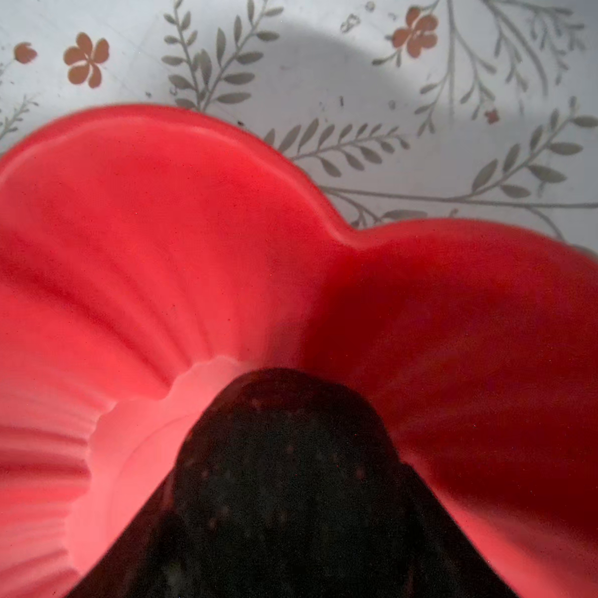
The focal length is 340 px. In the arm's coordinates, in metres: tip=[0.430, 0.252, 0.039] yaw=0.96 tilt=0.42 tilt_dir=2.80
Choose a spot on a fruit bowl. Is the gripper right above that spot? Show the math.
Fruit bowl: at (148, 262)
Going straight down, the gripper lands at: (292, 483)
Error right in the image ≈ -0.037 m
Error up in the image ≈ 0.058 m
Image right, in the arm's axes = (cos(yaw), sin(yaw)) = (cos(0.96), sin(0.96)) = (0.574, 0.819)
Image up, in the arm's axes = (-sin(yaw), cos(yaw)) = (-0.819, 0.574)
Move = error right × image right + error up × image up = -0.037 × (0.574, 0.819) + 0.058 × (-0.819, 0.574) = (-0.069, 0.003) m
New position = tip + move = (0.430, 0.252) + (-0.069, 0.003) = (0.361, 0.255) m
Distance to move = √((-0.069)² + 0.003²) = 0.069 m
Lined up (within 0.02 m)? 0.069 ≥ 0.02, so no
